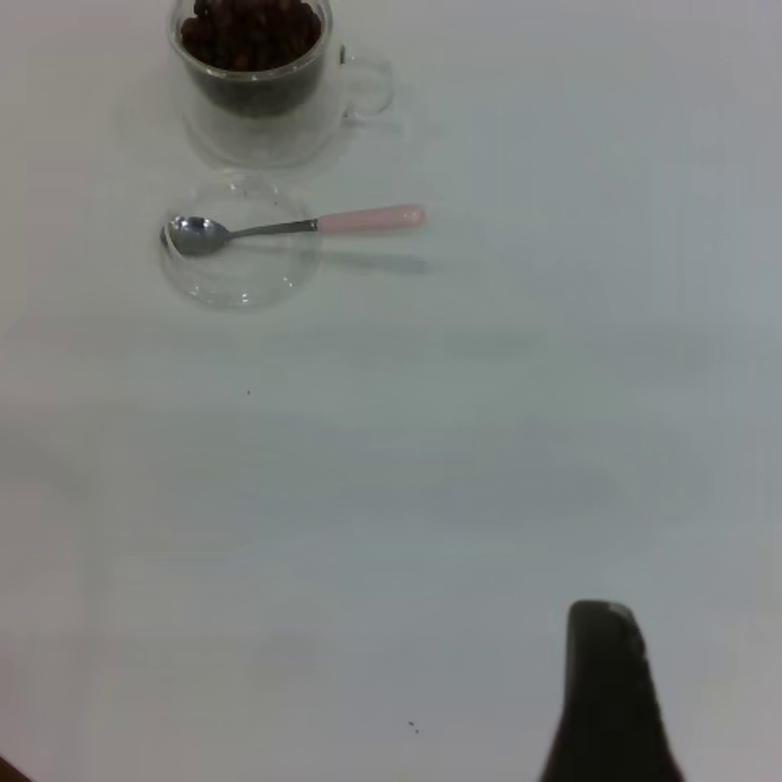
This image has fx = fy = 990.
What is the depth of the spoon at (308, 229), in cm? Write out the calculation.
Actual size ≈ 13.7 cm
Opposite edges: (170, 237), (420, 224)
Apparent size = √((420 − 170)² + (237 − 224)²) = 250 px
Depth = focal length × actual size ÷ apparent size = 990 × 13.7 ÷ 250 = 54.3 cm
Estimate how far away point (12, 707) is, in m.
0.429
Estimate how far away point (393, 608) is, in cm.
45.7
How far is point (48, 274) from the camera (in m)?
0.530
